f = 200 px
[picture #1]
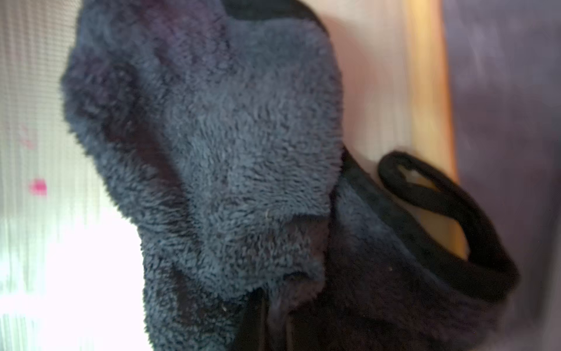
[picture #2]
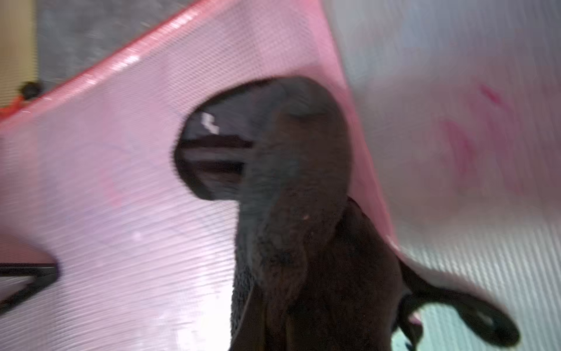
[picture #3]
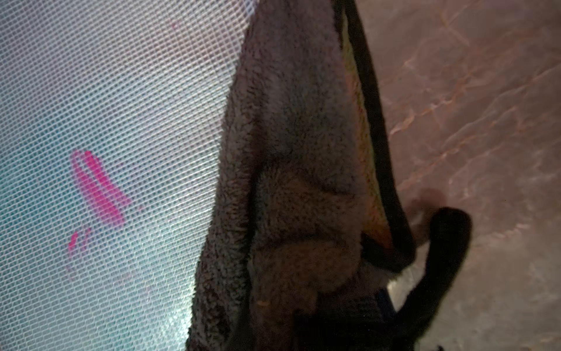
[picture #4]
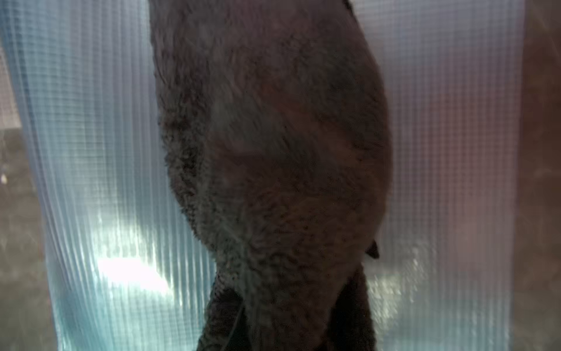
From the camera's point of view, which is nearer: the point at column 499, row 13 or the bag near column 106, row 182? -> The point at column 499, row 13.
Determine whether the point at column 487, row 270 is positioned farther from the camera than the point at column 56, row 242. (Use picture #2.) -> No.
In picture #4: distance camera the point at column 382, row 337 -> 0.101 m.
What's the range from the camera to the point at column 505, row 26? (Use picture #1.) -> 0.091 m.
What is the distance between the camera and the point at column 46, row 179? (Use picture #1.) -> 0.133 m.
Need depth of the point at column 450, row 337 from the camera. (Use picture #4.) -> 0.095 m.
